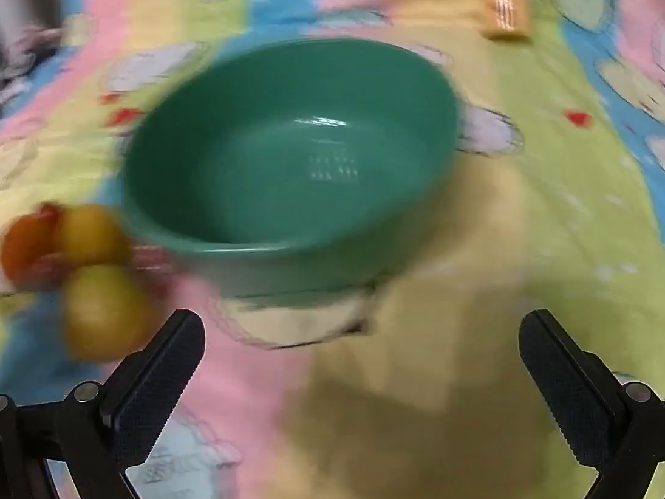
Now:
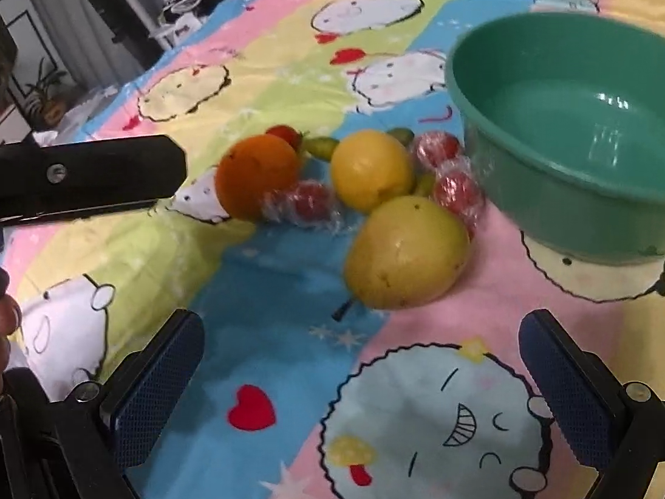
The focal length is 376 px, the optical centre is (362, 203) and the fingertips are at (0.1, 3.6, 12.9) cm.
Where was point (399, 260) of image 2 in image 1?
[82, 325]
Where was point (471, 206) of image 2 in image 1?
[163, 266]
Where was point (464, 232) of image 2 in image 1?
[144, 293]
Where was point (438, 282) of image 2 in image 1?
[115, 342]
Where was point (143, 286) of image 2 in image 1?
out of view
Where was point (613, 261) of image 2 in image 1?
[299, 303]
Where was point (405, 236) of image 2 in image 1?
[82, 303]
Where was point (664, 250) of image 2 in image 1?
[360, 283]
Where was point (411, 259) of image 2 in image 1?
[89, 323]
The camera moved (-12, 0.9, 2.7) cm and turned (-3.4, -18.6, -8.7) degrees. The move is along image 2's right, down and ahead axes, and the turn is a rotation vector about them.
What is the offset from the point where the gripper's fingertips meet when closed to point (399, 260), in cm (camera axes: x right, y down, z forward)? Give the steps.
Same point in image 1: (82, 325)
Lens distortion: too large to triangulate
Depth ≈ 17.2 cm
Right of the camera = (x - centre x) · depth / focal length = (399 - 362) · 17.2 / 376 = 1.7 cm
Down from the camera = (y - centre y) · depth / focal length = (260 - 203) · 17.2 / 376 = 2.6 cm
From the fingertips = (right, down, depth) - fingertips = (1.7, 2.6, 17.2) - (0.1, 3.6, 12.9) = (1.6, -1.0, 4.3) cm
Between the fingers? no
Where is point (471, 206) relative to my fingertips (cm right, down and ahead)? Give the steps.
Same point in image 1: (163, 266)
Lens distortion: too large to triangulate
Depth ≈ 21.7 cm
Right of the camera ≈ 6.5 cm
Down from the camera ≈ 0.2 cm
From the fingertips = (right, down, depth) - fingertips = (6.5, 0.2, 21.7) - (0.1, 3.6, 12.9) = (6.4, -3.4, 8.8) cm
Between the fingers? no
